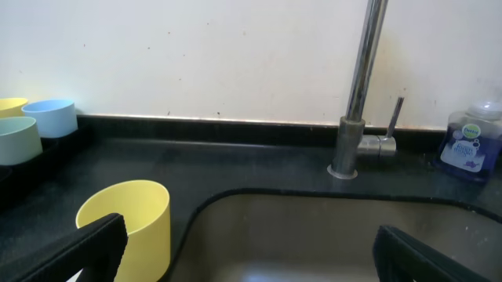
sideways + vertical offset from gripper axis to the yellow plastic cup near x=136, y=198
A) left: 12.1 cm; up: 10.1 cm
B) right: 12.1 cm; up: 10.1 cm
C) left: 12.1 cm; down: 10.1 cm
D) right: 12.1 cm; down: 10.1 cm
C)

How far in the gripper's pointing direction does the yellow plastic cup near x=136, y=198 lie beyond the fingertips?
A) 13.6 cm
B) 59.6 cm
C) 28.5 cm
A)

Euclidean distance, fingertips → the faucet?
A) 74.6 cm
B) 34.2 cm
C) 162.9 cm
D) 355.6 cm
B)

